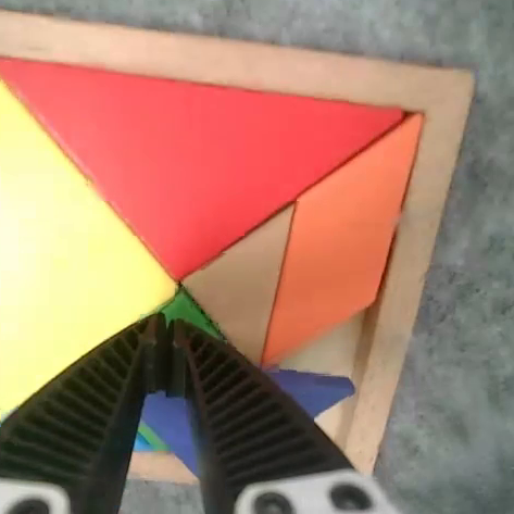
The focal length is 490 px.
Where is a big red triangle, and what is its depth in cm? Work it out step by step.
Location: (192, 155)
Opposite edges: (172, 277), (198, 84)
Size in pixels = √((198 - 172)² + (277 - 84)²) = 195 px
Physical size ≈ 4.8 cm
Depth = focal length · physical size / size in pixels = 490 · 4.8 / 195 = 12.1 cm
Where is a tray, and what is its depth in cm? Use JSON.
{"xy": [203, 52], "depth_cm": 11.3}
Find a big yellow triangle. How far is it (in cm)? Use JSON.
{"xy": [63, 265], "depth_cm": 12.8}
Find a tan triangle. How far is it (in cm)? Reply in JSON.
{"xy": [241, 287], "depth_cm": 12.8}
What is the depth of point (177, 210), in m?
0.123
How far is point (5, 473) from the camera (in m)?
0.078
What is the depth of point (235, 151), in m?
0.119
